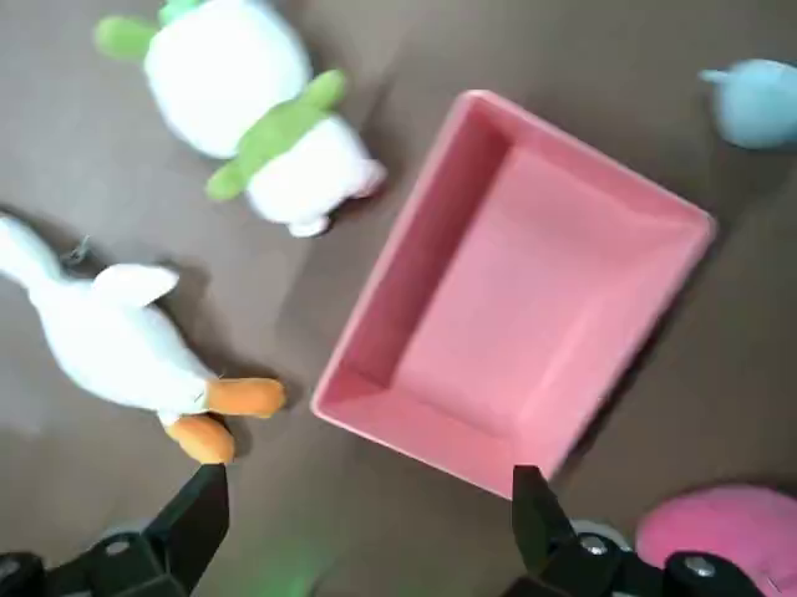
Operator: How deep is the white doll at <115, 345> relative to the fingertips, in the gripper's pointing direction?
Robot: 310 millimetres
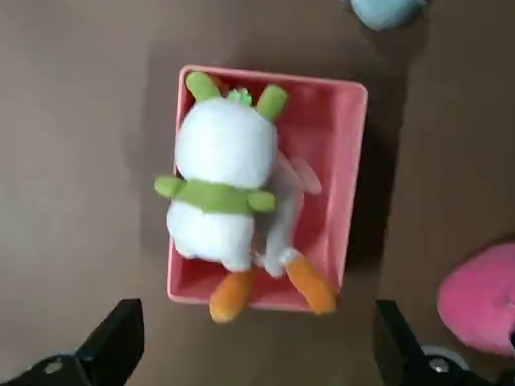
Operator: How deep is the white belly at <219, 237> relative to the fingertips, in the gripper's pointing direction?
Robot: 309 millimetres
